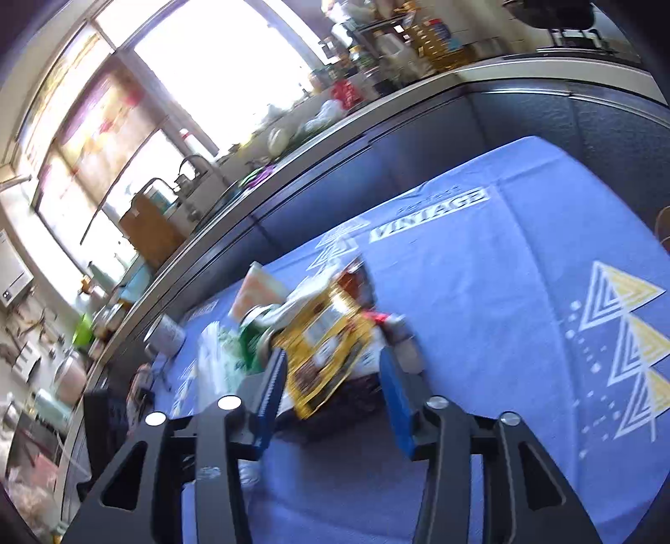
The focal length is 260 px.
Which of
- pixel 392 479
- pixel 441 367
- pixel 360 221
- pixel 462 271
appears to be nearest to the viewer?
pixel 392 479

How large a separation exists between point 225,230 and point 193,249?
0.126m

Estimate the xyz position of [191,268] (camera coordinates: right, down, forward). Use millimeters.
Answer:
(-446, -64, 737)

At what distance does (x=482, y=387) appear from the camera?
148 millimetres

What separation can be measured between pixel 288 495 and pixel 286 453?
4.3cm

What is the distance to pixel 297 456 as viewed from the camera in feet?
0.653

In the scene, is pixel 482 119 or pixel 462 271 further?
pixel 482 119

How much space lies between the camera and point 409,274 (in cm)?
26.6

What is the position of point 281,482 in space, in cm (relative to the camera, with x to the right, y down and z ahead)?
(-4.7, 18.1, 18.7)

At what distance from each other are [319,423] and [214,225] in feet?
2.151

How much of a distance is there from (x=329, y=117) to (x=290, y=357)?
3.310 ft

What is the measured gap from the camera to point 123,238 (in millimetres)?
1163

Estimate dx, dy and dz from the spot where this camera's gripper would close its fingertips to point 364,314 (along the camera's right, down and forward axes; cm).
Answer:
(2.3, -1.8, 5.4)

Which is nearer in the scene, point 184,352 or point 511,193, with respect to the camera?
point 511,193

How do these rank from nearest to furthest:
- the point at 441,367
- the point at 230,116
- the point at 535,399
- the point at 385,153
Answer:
the point at 535,399 < the point at 441,367 < the point at 385,153 < the point at 230,116

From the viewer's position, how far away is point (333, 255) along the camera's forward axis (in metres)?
0.391

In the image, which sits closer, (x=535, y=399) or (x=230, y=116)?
(x=535, y=399)

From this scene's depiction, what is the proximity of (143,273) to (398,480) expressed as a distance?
4.850ft

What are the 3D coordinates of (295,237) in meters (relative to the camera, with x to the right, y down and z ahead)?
(-0.105, -0.150, 0.734)

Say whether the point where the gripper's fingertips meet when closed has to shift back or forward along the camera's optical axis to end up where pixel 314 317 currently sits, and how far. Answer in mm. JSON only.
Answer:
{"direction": "forward", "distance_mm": 82}

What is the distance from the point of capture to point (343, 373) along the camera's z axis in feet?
0.539

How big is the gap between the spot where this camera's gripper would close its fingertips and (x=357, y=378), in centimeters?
4.0

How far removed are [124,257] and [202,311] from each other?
1.138 meters

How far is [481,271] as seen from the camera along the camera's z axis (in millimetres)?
208

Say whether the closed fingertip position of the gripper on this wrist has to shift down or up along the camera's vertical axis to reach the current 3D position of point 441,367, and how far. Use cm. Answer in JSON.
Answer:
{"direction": "down", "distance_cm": 2.4}

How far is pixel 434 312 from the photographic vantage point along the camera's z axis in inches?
8.46

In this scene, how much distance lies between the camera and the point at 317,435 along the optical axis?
203mm
